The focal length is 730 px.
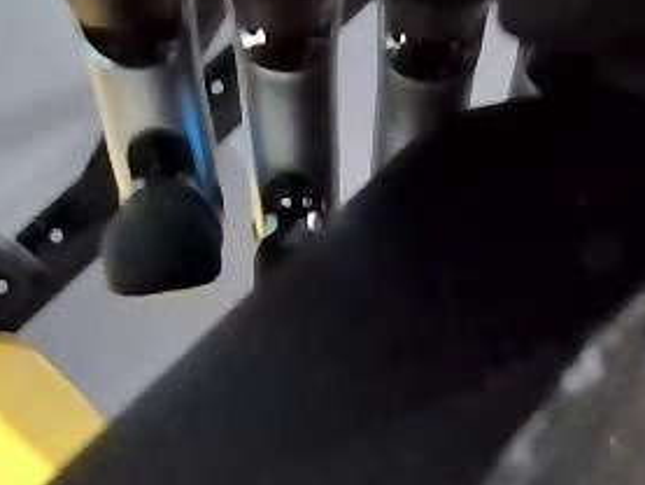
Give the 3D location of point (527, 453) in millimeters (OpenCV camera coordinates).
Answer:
(13, 14, 45)

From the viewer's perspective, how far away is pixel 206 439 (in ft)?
0.174

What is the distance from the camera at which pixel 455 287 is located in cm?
5.7

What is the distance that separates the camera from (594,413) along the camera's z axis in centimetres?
11.7

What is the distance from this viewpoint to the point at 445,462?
0.045 metres

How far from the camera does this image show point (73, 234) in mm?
585

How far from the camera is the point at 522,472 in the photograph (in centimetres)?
4.5

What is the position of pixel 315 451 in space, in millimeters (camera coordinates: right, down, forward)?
(-1, 15, 50)

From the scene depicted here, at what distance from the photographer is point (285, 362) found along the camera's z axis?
5.6 cm

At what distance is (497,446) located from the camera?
0.045m

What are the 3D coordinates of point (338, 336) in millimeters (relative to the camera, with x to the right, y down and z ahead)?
(1, 7, 56)

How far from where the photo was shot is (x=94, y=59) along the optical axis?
128 mm
